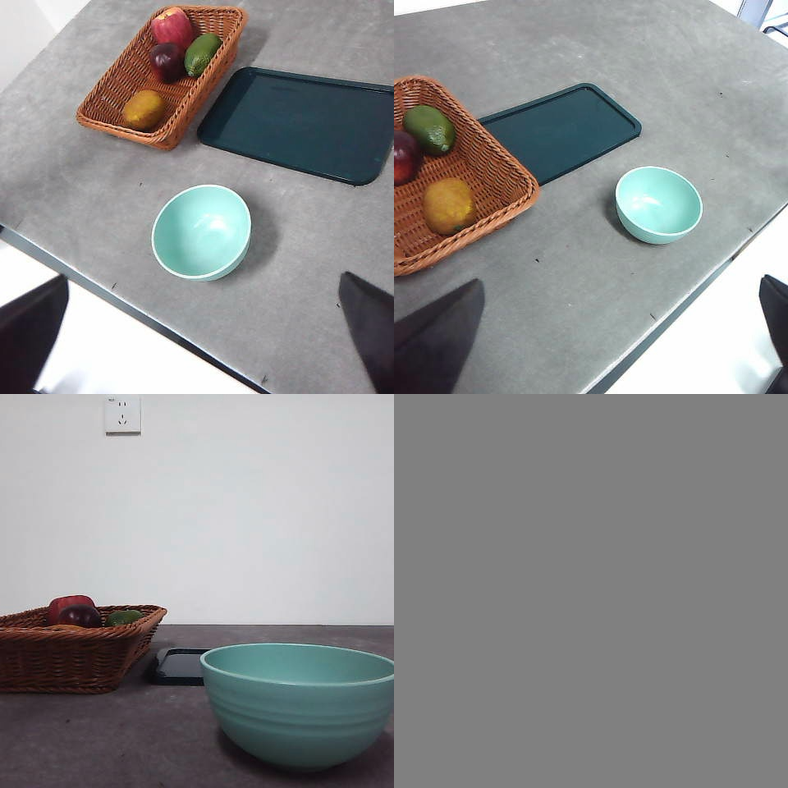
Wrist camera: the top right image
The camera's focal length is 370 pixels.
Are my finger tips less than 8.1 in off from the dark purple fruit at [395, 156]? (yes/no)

no

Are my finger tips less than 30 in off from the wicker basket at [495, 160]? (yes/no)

yes

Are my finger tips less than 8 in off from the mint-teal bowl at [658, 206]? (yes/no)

no

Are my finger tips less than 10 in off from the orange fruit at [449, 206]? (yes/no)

no

